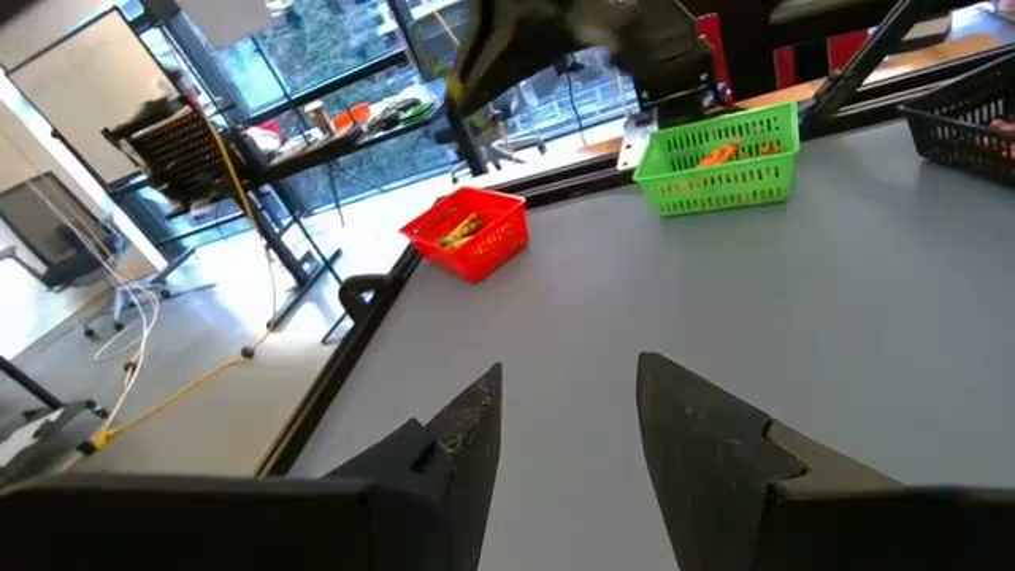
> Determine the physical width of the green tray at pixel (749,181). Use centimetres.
15.5 centimetres
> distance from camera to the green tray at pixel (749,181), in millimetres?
488 millimetres
